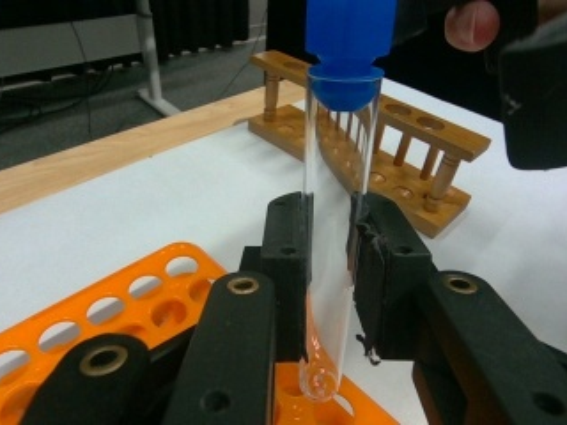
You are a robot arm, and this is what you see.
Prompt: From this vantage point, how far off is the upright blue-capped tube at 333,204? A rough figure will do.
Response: about 0.07 metres

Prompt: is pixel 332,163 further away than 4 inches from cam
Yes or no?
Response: no

